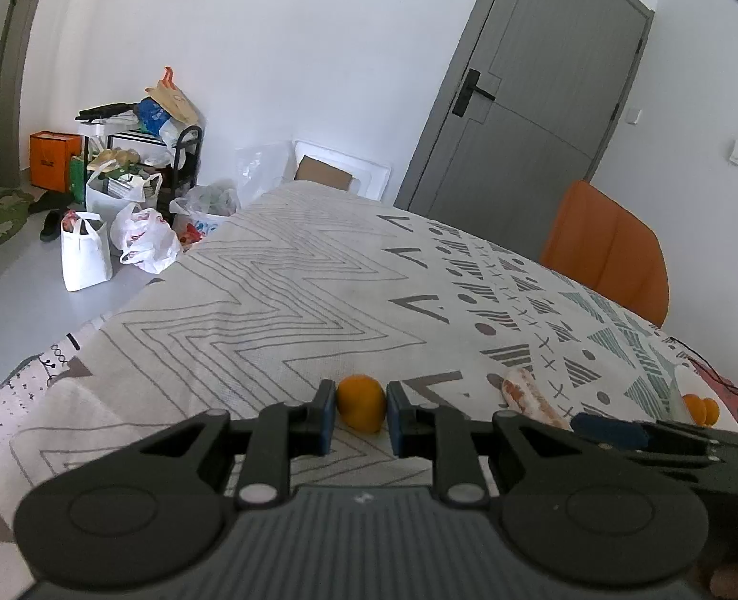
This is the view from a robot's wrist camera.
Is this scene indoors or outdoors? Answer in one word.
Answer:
Indoors
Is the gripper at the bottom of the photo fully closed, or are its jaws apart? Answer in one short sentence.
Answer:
The gripper's jaws are apart, with a small round orange fruit between their tips.
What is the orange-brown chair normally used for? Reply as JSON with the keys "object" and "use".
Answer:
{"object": "chair", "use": "sitting"}
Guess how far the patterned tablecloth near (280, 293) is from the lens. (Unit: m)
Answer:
0.22
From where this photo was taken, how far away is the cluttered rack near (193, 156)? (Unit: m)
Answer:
1.46
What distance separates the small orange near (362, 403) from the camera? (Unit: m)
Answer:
0.14
